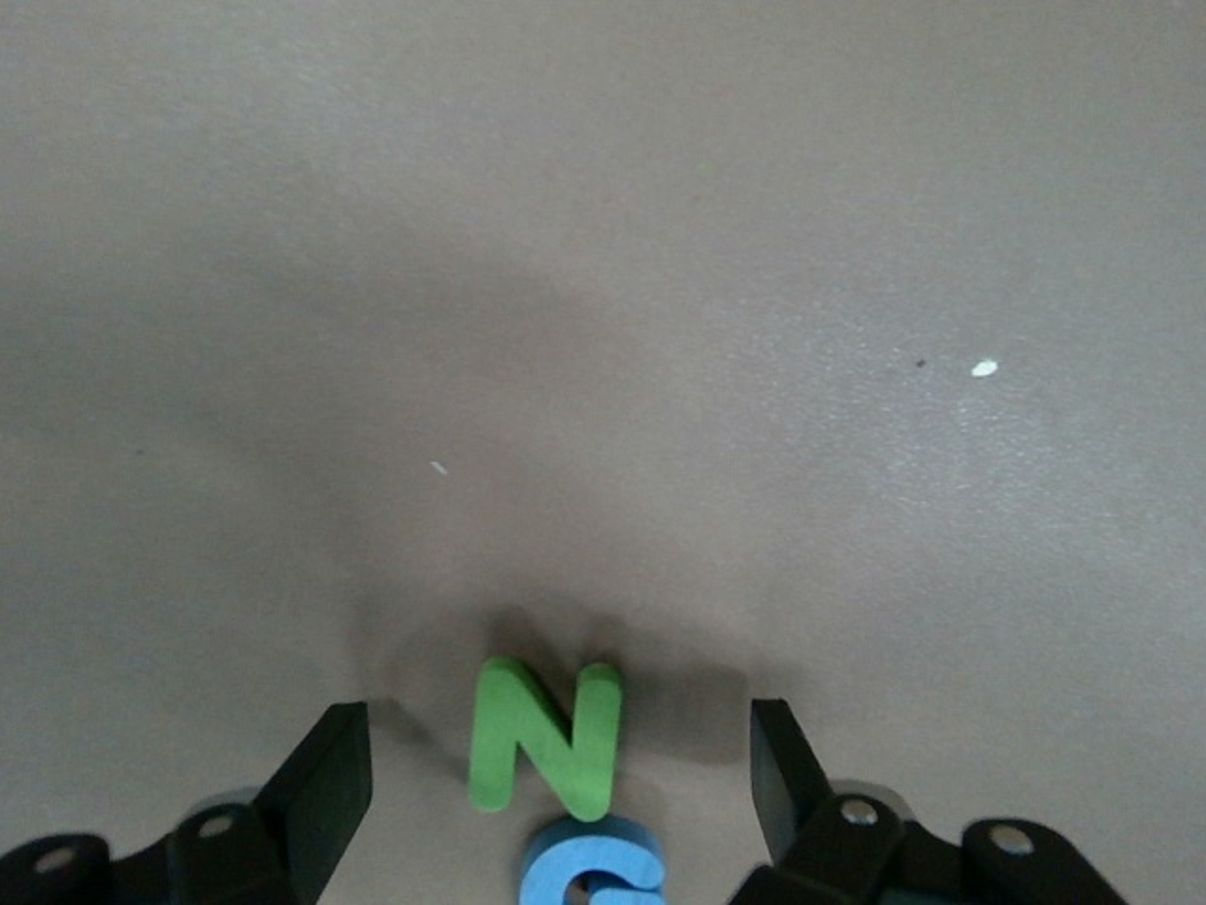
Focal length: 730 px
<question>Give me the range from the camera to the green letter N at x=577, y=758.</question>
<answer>149 mm</answer>
